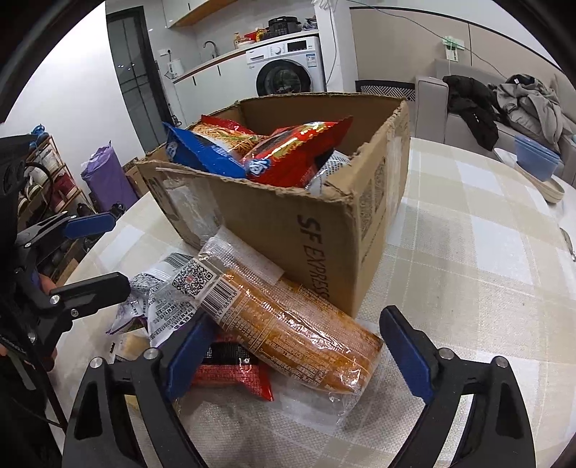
Input: For this image, determine the depth of the spot at (261, 332). Use centimeters. Return JSON.
Output: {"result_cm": 9.1}
Input: the camera and the spot at (377, 374) less than 17 cm apart? Return JSON.
Output: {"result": true}
Input: The spot at (383, 398) is how far from the camera, in centimeters? Return JSON.
Output: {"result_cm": 10.0}
Input: What's the z-distance of the spot at (286, 410) from the camera, in centimeters? Return JSON.
Output: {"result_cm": 10.4}
